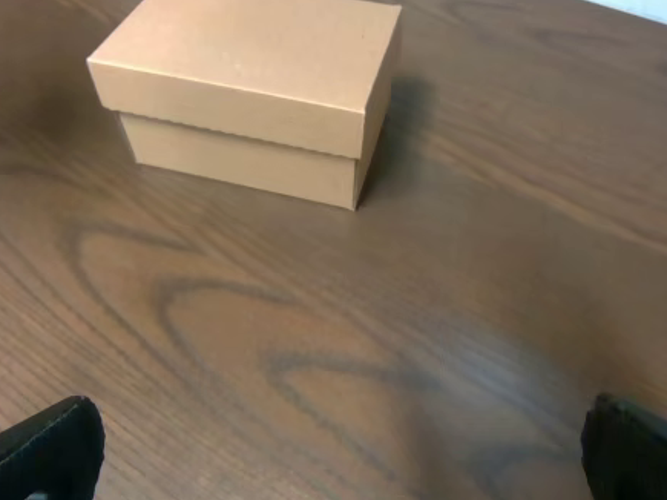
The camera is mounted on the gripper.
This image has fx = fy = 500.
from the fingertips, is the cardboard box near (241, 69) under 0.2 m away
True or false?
False.

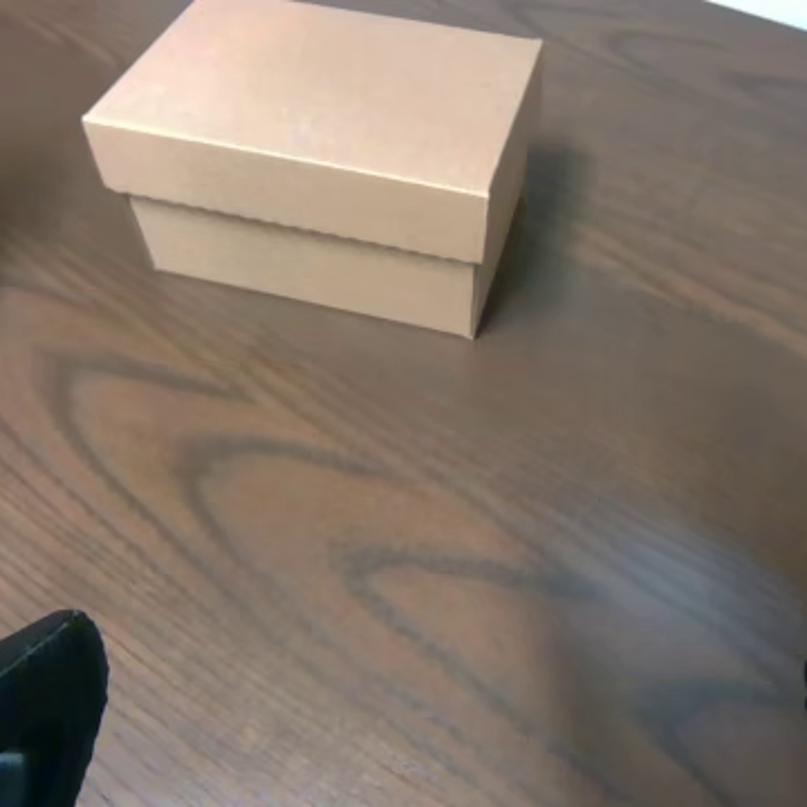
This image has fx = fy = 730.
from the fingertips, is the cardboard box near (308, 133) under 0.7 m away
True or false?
True.

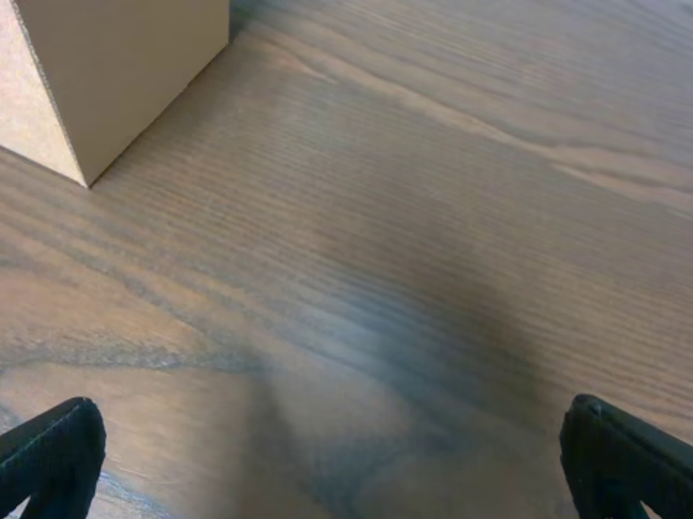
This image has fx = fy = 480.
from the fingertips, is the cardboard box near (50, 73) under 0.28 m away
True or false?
True.

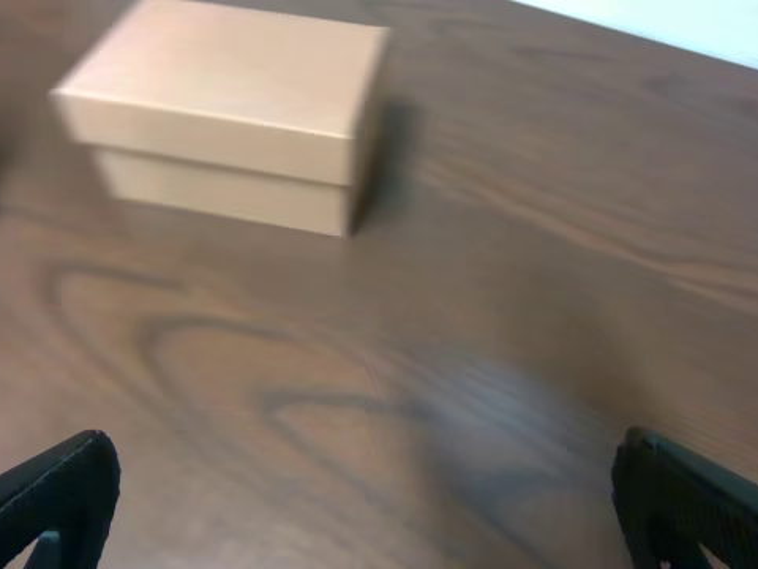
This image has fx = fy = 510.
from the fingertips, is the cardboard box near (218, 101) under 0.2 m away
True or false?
False.

